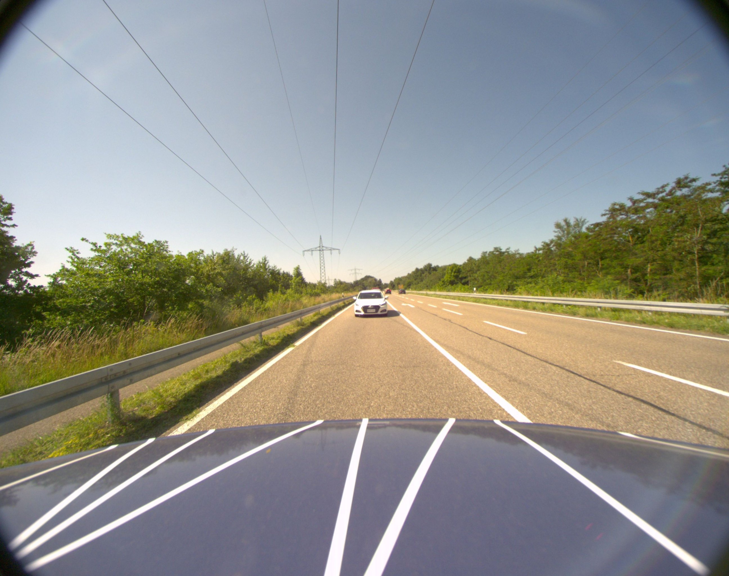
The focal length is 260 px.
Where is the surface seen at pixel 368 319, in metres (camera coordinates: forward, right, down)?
(13.89, 0.13, 1.56)

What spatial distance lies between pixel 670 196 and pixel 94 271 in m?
32.2

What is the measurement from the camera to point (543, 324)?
10.3 m

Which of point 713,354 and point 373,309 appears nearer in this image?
point 713,354

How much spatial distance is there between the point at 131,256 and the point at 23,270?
2.67 metres

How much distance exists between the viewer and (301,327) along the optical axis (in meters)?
10.7

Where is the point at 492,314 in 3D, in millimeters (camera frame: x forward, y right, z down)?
(14416, 7132, 1304)

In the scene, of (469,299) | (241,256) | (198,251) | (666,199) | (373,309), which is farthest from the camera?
(241,256)

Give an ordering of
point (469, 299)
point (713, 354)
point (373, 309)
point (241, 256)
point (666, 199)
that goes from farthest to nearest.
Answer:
point (241, 256) → point (469, 299) → point (666, 199) → point (373, 309) → point (713, 354)

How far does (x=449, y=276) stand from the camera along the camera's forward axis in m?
52.1

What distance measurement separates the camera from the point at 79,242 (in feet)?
30.6

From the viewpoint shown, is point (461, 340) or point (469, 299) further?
point (469, 299)

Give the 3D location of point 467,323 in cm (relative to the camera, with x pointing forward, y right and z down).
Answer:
(1131, 447, 141)

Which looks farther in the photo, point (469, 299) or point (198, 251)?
point (469, 299)

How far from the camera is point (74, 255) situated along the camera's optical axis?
9.60 metres

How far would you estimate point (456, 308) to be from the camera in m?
18.6

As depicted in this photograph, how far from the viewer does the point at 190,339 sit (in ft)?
29.0

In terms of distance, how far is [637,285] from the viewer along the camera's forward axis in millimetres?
18806

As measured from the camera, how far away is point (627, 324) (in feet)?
29.9

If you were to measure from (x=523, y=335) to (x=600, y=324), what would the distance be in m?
3.85

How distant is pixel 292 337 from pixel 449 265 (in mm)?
49481

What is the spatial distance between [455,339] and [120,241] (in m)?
13.5

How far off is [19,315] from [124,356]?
382cm
